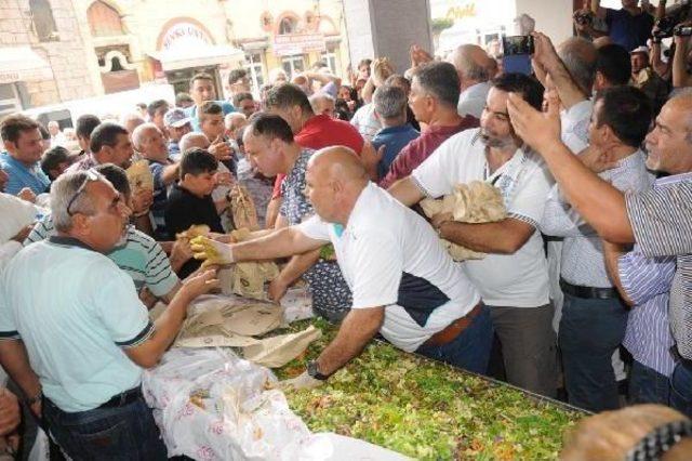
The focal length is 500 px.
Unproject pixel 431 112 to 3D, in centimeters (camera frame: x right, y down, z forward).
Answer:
(69, -95, 400)

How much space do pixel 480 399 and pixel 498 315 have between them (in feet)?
3.15

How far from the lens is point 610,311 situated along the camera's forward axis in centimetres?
296

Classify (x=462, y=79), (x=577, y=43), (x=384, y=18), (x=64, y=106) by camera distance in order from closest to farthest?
(x=577, y=43)
(x=462, y=79)
(x=384, y=18)
(x=64, y=106)

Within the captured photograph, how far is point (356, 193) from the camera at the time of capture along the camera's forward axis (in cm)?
257

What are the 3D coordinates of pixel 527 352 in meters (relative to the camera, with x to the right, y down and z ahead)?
(1.14, 0.76, 3.14)

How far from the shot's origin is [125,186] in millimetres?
3291

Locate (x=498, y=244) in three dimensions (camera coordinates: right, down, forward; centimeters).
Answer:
(84, 7, 275)

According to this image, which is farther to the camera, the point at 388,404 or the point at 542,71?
the point at 542,71

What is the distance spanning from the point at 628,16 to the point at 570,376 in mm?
6282

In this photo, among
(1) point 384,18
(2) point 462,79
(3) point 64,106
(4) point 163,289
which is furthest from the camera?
(3) point 64,106

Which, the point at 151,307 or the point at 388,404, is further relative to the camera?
the point at 151,307

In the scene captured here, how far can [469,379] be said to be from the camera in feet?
8.04

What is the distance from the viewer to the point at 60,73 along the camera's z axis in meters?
16.9

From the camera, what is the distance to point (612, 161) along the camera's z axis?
277cm

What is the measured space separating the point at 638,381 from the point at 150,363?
2.56 metres

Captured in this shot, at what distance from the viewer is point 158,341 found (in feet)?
8.22

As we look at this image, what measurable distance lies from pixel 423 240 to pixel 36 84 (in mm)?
17920

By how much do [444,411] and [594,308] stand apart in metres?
1.34

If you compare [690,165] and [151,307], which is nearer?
[690,165]

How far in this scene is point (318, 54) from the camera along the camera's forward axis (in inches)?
969

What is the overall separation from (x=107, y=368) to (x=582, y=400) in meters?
2.94

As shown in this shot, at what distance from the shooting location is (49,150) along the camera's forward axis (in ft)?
19.6
